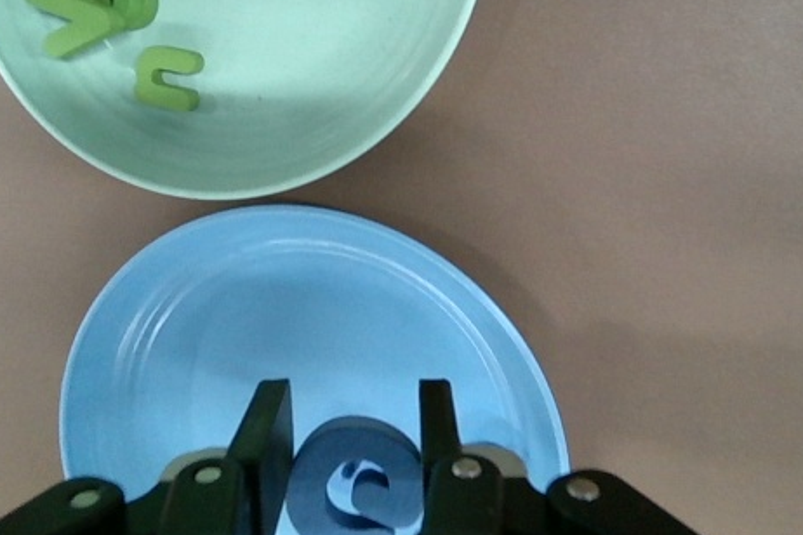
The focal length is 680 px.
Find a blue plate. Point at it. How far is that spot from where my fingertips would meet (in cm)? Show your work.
Where the fingertips would meet: at (354, 414), depth ≈ 16.4 cm
Blue plate: at (327, 301), depth ≈ 26.6 cm
Forward = object depth − fingertip depth = 26.6 − 16.4 = 10.2 cm
Right of the fingertips ≈ -1.7 cm
Down from the fingertips ≈ -0.8 cm
Distance = √(forward² + right² + down²) = √(10.2² + (-1.7)² + (-0.8)²) = 10.4 cm
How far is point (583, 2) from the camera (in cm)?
23.5
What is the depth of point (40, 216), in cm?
28.8
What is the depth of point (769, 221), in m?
0.234
